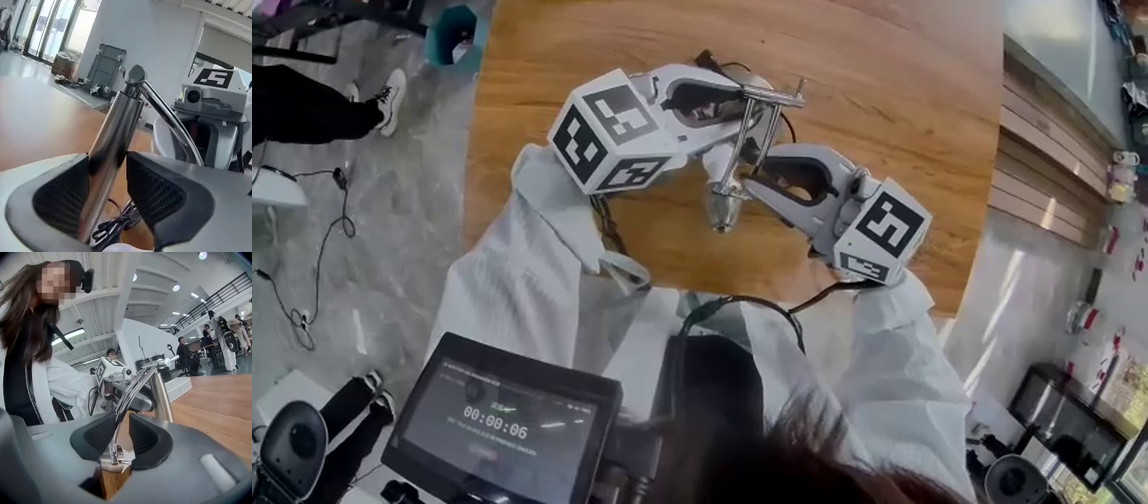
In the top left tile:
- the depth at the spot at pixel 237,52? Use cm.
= 248.2
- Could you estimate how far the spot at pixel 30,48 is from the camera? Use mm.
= 3666
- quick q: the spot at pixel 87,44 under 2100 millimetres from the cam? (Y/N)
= N
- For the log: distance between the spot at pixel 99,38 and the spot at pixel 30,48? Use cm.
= 281.2
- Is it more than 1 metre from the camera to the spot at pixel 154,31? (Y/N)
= Y
